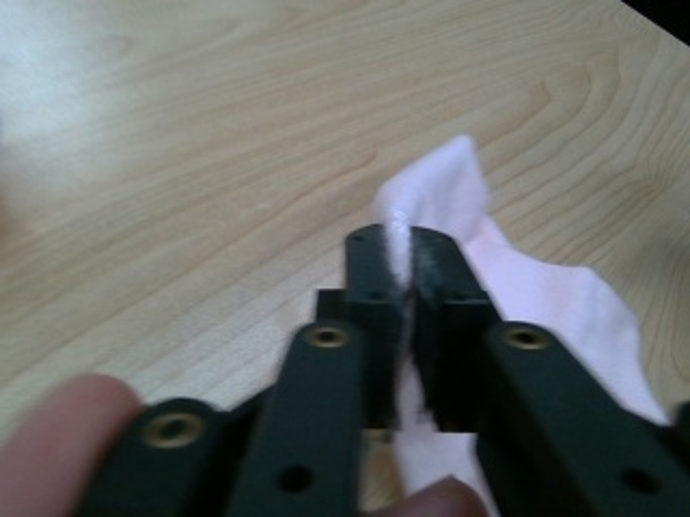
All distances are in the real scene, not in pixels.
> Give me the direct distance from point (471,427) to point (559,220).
132 millimetres
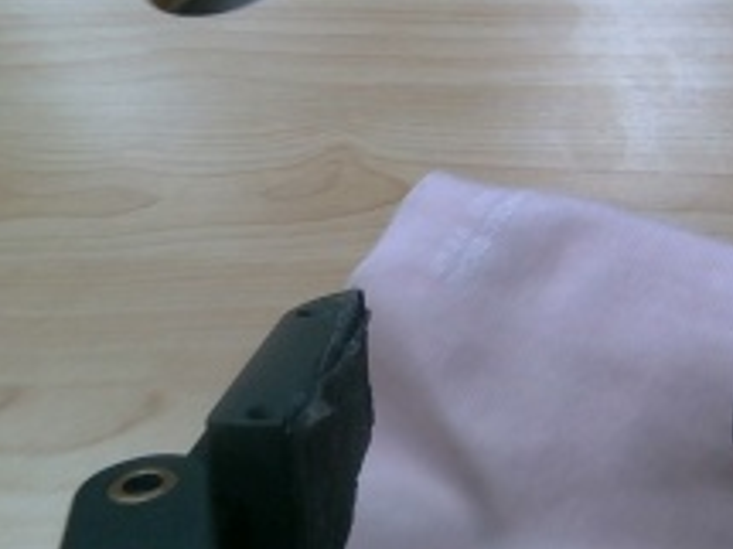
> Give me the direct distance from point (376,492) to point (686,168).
113 millimetres
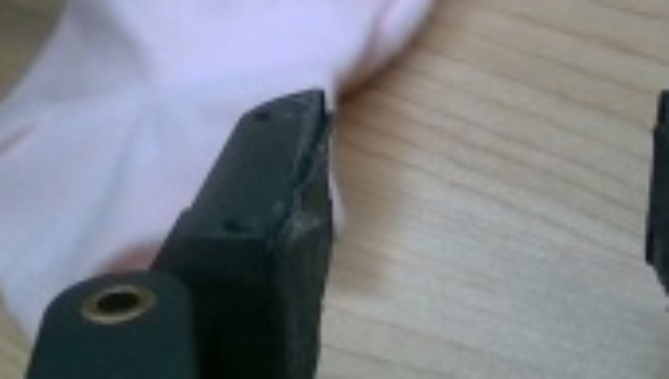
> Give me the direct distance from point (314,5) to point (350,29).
10 millimetres
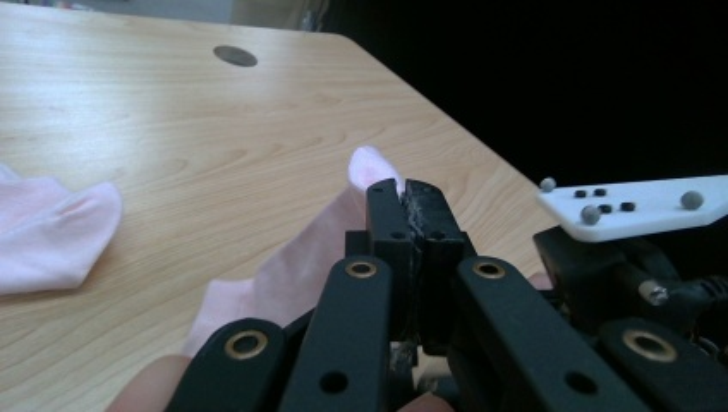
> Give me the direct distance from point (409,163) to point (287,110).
138 millimetres
